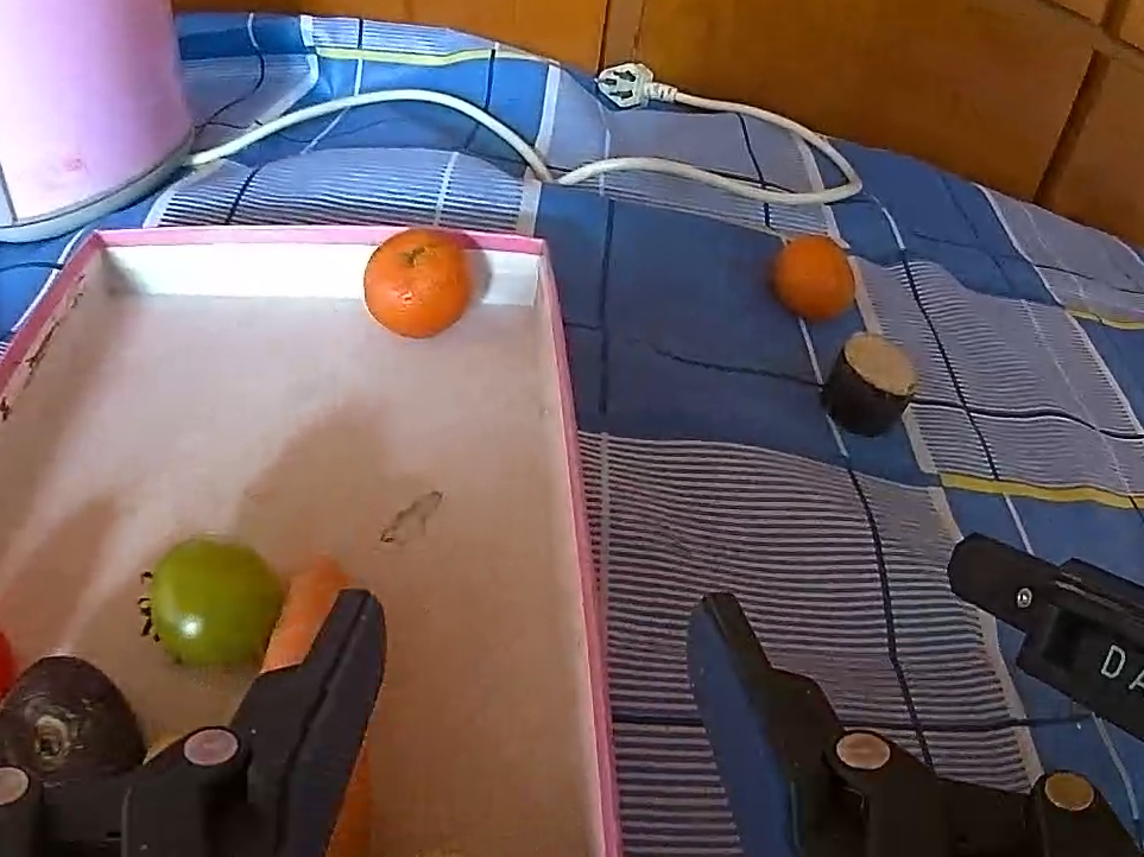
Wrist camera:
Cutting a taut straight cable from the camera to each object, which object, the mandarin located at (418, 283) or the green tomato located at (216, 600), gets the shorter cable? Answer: the green tomato
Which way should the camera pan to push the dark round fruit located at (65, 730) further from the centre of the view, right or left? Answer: right
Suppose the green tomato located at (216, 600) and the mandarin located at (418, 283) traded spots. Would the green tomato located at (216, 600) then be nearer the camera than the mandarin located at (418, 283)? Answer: no
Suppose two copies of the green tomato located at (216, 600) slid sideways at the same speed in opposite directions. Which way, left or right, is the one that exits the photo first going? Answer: left
